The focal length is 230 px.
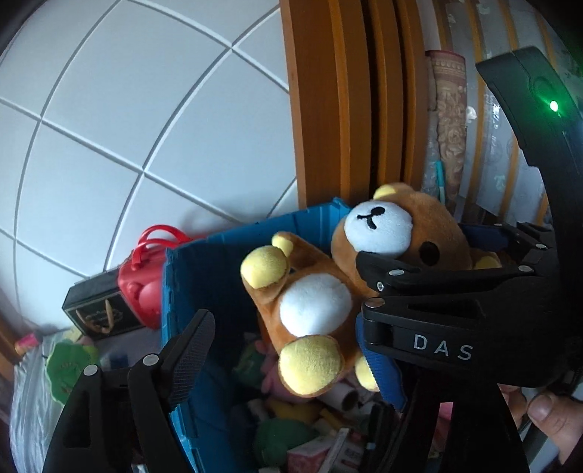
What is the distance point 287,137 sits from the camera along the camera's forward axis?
663 millimetres

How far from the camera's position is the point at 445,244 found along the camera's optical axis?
11.5 cm

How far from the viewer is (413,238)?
119 millimetres

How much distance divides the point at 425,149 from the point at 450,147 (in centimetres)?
18.6

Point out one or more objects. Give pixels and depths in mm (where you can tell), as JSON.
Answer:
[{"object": "red case", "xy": [141, 291], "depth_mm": 487}, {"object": "dark box", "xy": [100, 313], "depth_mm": 502}, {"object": "brown plush bear", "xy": [313, 306]}, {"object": "blue crate", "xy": [216, 265], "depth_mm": 487}]

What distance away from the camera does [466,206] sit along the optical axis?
966 mm

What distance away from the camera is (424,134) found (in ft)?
2.229

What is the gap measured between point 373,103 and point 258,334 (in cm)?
73.9

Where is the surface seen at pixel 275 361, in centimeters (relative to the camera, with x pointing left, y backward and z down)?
(3.1, -41.1, 24.8)

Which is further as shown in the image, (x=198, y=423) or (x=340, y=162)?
(x=340, y=162)

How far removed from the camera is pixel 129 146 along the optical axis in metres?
0.476

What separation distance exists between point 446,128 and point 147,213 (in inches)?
45.39

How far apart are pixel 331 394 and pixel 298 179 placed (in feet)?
1.845

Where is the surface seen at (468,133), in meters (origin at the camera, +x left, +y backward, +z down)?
(-0.900, -0.825, -0.540)

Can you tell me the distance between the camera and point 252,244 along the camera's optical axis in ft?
1.655

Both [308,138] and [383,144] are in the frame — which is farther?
[383,144]

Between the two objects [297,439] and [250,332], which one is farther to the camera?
[250,332]

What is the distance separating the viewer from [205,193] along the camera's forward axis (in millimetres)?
640
